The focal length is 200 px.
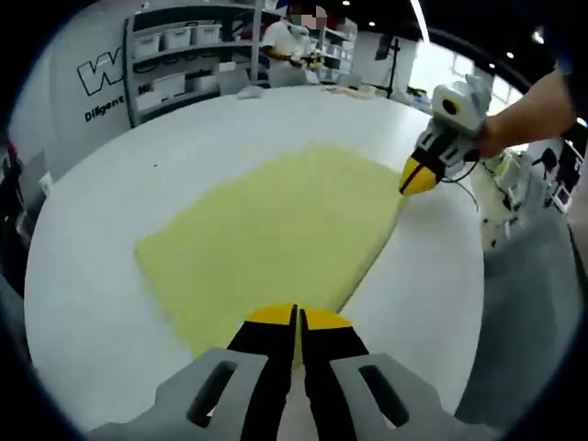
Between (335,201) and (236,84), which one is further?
(236,84)

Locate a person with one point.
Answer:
[289, 41]

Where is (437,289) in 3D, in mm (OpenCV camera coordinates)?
(159, 80, 169)

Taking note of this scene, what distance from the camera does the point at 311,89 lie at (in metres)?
1.14

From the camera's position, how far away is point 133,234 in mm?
193

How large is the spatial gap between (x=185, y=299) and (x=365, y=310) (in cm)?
16.6

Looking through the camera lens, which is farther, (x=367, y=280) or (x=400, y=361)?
(x=367, y=280)

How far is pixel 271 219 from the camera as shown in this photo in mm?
228

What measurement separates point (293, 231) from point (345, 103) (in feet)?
2.95

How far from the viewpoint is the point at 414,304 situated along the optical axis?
0.16m

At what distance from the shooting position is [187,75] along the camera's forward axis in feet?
5.70

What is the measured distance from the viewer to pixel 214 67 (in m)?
1.70

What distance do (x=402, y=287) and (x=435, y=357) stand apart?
0.289 feet

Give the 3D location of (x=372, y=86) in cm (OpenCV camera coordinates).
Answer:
(71.2, -126.3, 143.9)

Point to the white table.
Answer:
[110, 266]

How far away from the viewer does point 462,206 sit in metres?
0.29

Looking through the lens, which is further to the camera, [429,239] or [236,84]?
[236,84]

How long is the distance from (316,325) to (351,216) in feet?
0.58

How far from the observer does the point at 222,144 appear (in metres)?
0.38

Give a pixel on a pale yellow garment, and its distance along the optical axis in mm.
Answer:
[276, 230], 217 mm
